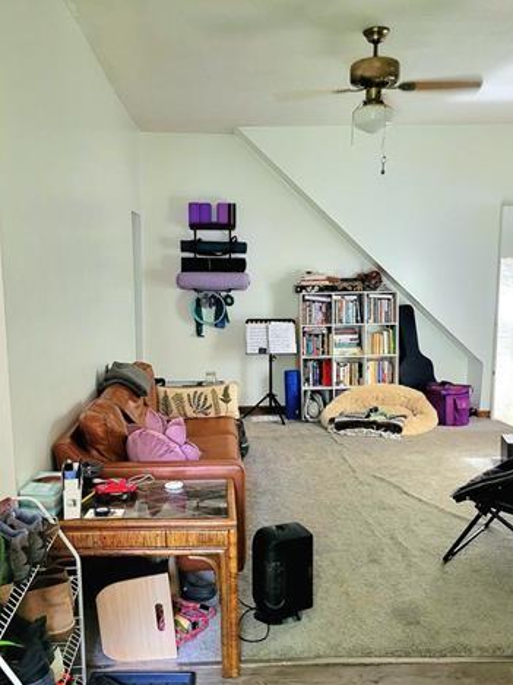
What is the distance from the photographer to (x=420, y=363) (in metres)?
6.11

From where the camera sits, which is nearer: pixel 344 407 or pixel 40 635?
pixel 40 635

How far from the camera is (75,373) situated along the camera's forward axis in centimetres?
321

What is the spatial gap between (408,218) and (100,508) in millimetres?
4670

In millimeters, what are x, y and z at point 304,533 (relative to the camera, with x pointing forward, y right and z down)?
(2407, 201, 797)

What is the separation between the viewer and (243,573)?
281 centimetres

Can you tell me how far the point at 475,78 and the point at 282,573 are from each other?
3.73 metres

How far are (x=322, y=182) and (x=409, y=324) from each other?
5.59 feet

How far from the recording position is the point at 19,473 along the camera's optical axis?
2.23 meters

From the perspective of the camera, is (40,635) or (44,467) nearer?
(40,635)

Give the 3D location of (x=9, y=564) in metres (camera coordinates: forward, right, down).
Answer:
(1.55, -0.67, 0.60)

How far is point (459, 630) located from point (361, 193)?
4371 mm

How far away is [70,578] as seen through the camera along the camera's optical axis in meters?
2.05

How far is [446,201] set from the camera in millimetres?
5898

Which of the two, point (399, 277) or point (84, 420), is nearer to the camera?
point (84, 420)

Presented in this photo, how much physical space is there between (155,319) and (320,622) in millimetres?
4193

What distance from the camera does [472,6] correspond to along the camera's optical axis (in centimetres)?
314

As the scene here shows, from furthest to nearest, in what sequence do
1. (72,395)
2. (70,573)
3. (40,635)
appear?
(72,395)
(70,573)
(40,635)

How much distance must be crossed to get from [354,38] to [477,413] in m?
4.03

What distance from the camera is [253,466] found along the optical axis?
14.6ft

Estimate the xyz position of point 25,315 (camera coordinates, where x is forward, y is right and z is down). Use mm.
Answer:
(2322, -922, -107)

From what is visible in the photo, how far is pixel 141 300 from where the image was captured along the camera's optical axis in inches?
231

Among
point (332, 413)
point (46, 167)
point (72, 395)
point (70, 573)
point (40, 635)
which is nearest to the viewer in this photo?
point (40, 635)
